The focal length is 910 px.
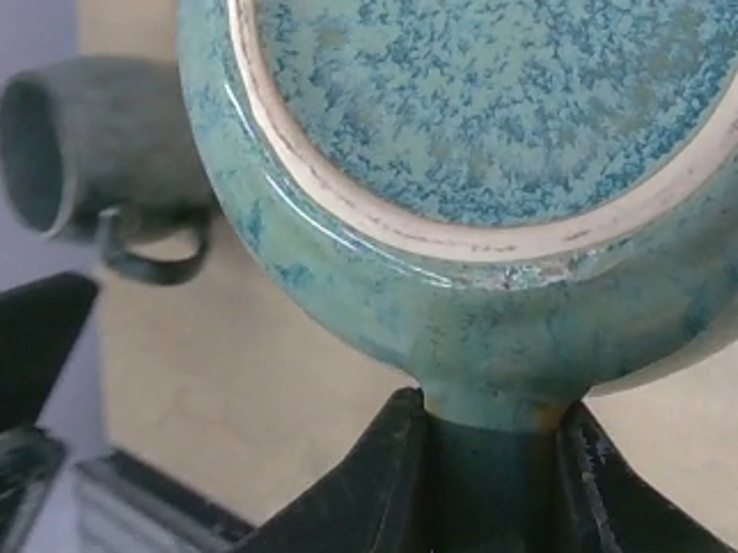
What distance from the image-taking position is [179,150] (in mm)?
462

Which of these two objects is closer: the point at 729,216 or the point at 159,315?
the point at 729,216

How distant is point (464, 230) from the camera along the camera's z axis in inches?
4.20

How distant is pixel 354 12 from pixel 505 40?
19mm

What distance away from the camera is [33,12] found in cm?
59.7

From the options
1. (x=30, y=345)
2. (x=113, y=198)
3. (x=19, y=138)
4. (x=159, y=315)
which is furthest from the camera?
(x=159, y=315)

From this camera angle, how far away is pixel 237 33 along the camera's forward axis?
0.12 m

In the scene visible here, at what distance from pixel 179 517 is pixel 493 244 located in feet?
1.77

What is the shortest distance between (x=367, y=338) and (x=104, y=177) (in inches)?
13.60

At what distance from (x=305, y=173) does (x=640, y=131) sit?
41 mm

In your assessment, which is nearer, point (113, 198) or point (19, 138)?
point (113, 198)

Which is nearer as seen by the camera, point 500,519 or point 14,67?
point 500,519

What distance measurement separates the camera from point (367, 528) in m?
0.09

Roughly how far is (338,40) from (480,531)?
0.230 ft

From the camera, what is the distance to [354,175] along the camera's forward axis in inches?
4.41

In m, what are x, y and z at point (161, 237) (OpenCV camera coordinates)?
(-0.103, -0.019, 0.475)

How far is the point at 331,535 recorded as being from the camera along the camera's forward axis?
0.292 feet

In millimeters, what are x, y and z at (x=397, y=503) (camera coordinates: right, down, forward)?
(3, 24, 96)

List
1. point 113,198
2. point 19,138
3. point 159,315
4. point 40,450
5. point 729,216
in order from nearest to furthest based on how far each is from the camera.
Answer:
1. point 729,216
2. point 40,450
3. point 113,198
4. point 19,138
5. point 159,315

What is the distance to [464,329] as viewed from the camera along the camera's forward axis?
0.11 m

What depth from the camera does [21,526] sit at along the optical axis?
23.4cm

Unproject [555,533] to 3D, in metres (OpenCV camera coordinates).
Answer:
(0.026, 0.036, 0.122)
